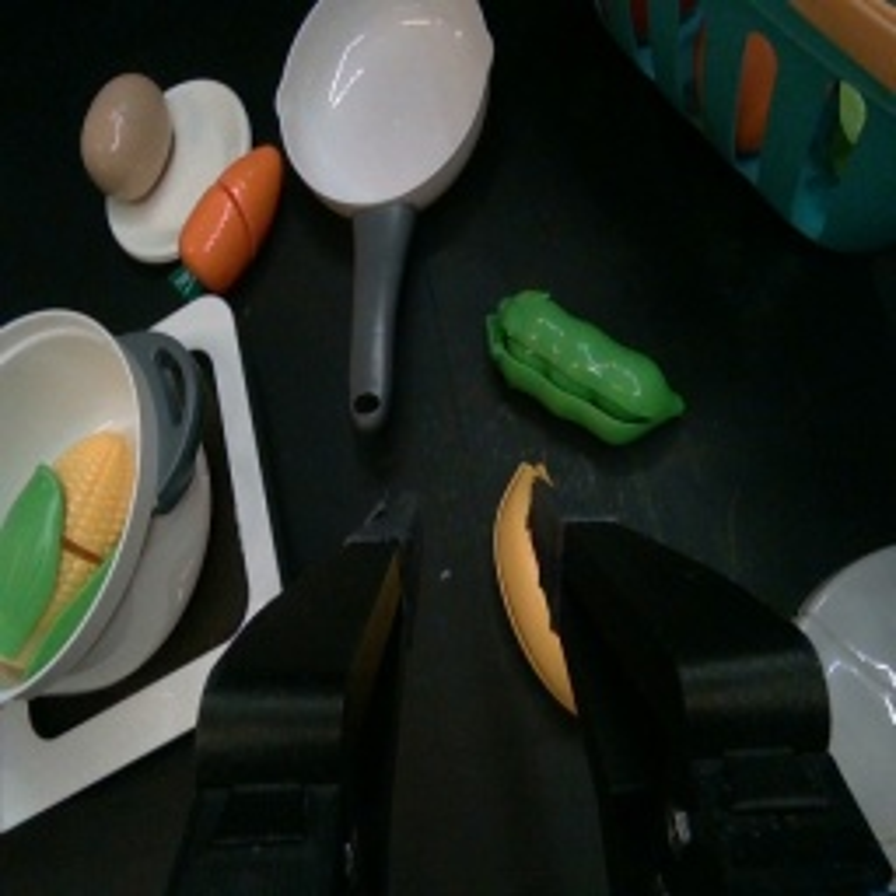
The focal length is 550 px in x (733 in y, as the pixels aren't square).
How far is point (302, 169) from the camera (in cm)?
29.8
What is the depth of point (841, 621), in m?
0.21
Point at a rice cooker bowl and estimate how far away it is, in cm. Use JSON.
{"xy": [117, 397], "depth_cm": 24.5}
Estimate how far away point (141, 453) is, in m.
0.20
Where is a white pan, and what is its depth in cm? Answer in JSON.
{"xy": [386, 89], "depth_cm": 31.8}
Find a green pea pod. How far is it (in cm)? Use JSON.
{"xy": [579, 362], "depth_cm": 23.8}
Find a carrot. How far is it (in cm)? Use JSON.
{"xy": [229, 211], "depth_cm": 29.9}
